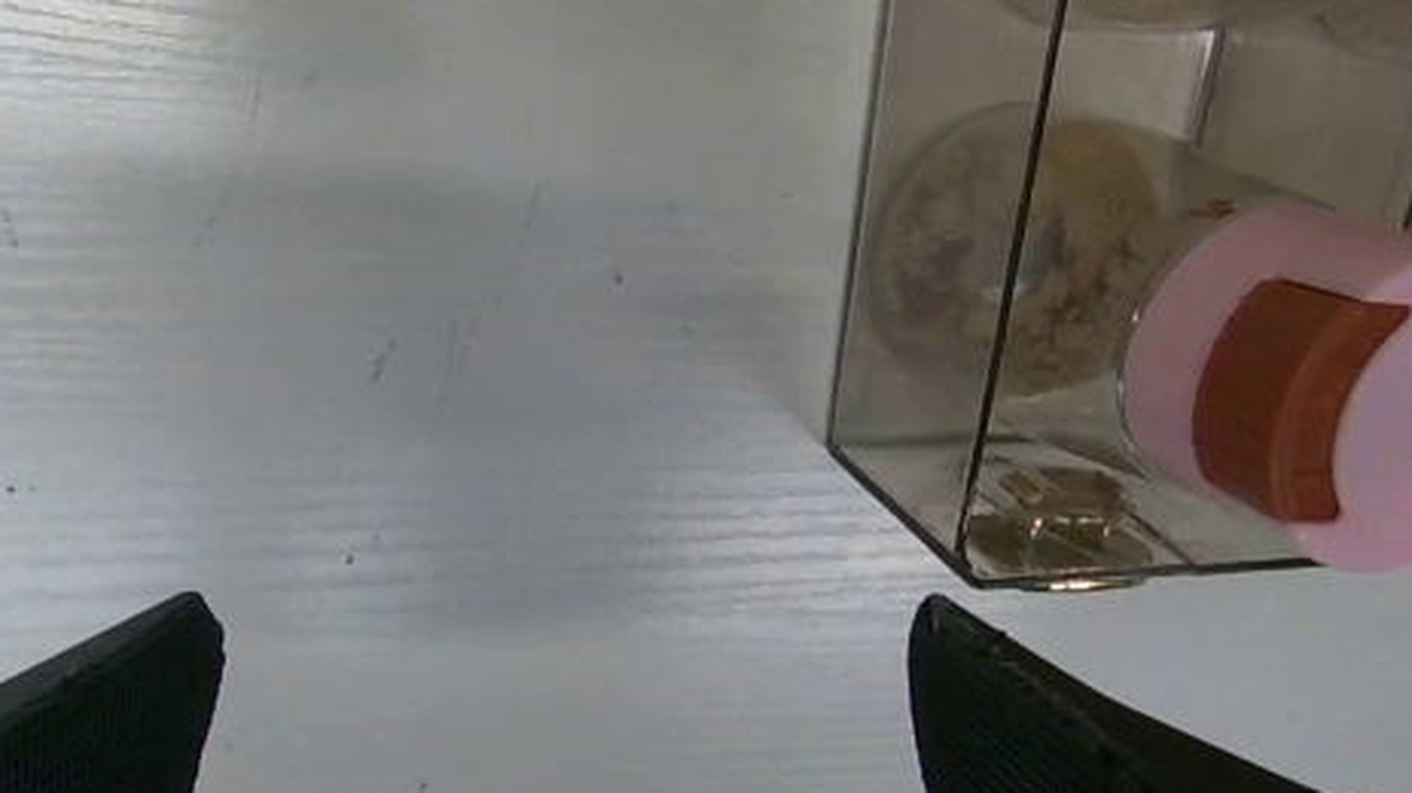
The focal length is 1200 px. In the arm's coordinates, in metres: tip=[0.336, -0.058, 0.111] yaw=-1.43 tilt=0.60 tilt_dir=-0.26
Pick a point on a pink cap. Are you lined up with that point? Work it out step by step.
Pink cap: pixel (1352, 376)
Spot straight below the gripper: (449, 400)
Gap right in the picture ~ 0.102 m
Gap up in the picture ~ 0.027 m
Picture right, in the arm's axes = (cos(yaw), sin(yaw)) = (cos(-1.43), sin(-1.43)) = (0.140, -0.990)
Picture up, in the arm's axes = (-sin(yaw), cos(yaw)) = (0.990, 0.140)
Move = gap right * picture right + gap up * picture up = 0.102 * (0.140, -0.990) + 0.027 * (0.990, 0.140) = (0.041, -0.097) m
Goal = tip + move = (0.336, -0.058) + (0.041, -0.097) = (0.377, -0.155) m
Length of the move = sqrt(0.041**2 + (-0.097)**2) = 0.105 m
Lined up (within 0.02 m)? 0.105 >= 0.02, so no
